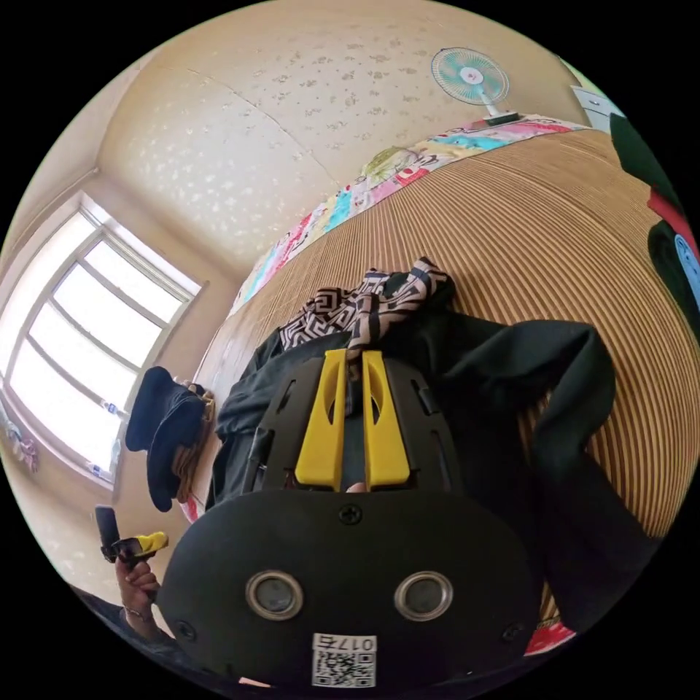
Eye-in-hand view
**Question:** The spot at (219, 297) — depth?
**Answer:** Roughly 68.5 inches.

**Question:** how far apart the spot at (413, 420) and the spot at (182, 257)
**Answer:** Roughly 96.2 inches.

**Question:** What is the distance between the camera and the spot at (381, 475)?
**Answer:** Roughly 2.4 inches.

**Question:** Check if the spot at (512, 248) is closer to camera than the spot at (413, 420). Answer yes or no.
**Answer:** No.

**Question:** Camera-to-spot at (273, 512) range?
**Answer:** Roughly 1.7 inches.

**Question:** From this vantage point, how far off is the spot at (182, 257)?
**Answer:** Roughly 58.8 inches.

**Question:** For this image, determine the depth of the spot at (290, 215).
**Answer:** Roughly 52.1 inches.

